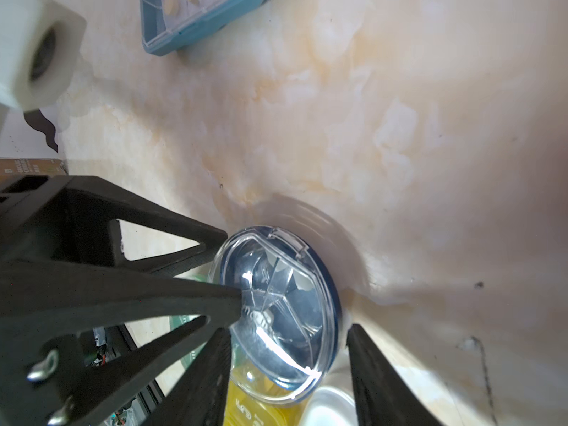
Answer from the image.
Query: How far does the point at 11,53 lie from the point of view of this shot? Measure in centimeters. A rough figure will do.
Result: 7 cm
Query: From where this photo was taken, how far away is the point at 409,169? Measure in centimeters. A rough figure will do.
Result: 9 cm
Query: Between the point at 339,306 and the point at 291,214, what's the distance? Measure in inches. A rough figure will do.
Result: 2 in
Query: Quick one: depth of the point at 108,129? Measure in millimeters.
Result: 280 mm
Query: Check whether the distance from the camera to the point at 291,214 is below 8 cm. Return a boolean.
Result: false
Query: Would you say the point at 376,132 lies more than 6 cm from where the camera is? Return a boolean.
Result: true
